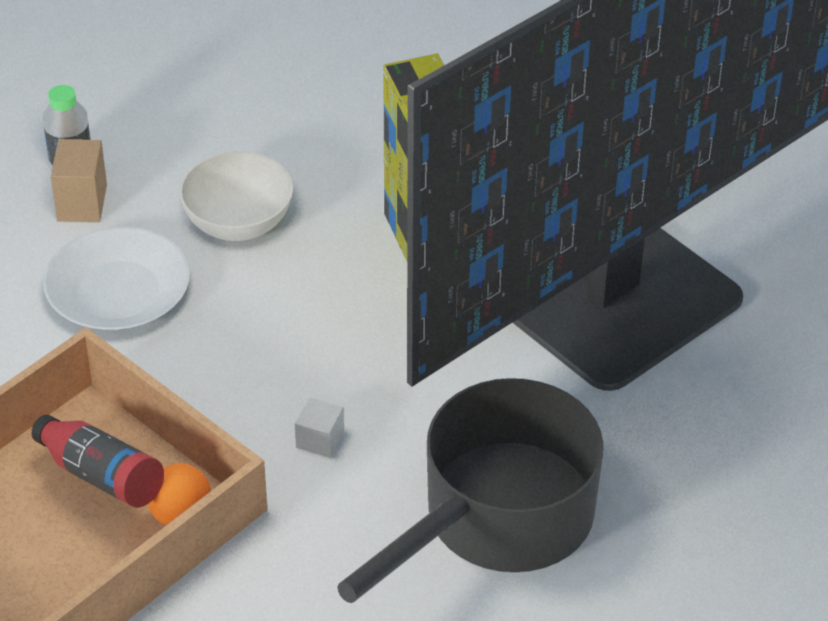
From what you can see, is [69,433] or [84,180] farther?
[84,180]

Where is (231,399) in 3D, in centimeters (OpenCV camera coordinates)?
(-18.8, 9.2, 232.8)

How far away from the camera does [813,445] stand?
2289 mm

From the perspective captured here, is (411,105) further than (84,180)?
No

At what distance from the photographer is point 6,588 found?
215.3cm

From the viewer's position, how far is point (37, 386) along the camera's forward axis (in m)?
2.269

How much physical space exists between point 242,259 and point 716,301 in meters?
0.517

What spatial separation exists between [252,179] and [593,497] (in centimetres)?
60.7

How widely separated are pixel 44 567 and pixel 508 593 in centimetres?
44.6

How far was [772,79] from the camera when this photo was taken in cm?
236.1

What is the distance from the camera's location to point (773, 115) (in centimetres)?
240.5

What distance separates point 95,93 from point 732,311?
80.4cm

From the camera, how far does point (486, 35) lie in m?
2.747

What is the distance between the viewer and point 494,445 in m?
2.281

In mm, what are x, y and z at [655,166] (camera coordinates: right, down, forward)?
(246, -147, 2295)

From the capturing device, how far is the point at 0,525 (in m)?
2.207

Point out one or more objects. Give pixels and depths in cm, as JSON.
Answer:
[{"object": "box", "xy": [78, 180], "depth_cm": 246.7}, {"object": "bowl", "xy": [236, 195], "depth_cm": 253.6}]
